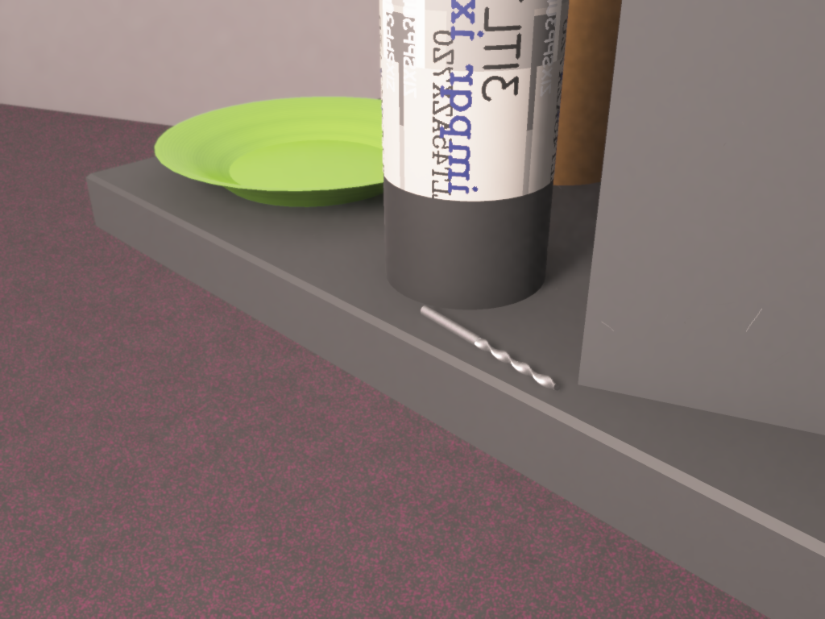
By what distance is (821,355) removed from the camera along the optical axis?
0.210 meters

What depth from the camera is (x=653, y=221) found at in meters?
0.210

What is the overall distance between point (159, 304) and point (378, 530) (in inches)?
42.23

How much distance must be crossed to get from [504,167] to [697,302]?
7.6 centimetres

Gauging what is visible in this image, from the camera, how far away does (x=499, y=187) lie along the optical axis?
0.260 m

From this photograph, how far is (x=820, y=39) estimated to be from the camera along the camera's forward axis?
178 mm

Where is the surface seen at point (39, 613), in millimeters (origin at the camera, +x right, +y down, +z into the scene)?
(-609, 497, 1329)

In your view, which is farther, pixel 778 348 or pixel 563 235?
pixel 563 235

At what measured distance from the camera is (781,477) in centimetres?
20.5

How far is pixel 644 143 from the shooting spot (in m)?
0.202

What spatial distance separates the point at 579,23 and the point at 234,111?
0.189 meters

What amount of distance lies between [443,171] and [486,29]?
45 mm

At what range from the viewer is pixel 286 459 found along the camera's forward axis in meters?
1.665

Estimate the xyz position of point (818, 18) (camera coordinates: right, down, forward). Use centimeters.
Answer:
(8.8, -6.3, 17.6)

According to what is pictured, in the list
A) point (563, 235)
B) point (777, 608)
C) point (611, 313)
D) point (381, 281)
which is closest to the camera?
point (777, 608)

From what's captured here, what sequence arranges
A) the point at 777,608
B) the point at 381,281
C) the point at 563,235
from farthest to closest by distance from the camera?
the point at 563,235
the point at 381,281
the point at 777,608

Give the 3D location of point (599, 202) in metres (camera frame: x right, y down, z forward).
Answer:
(0.049, -0.028, 0.213)

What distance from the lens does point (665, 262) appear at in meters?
0.214

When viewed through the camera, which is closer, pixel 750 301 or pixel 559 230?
pixel 750 301

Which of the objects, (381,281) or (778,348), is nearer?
(778,348)

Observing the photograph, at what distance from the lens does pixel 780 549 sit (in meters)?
0.192

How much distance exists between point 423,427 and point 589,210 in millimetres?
1432

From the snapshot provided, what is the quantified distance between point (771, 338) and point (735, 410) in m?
0.025
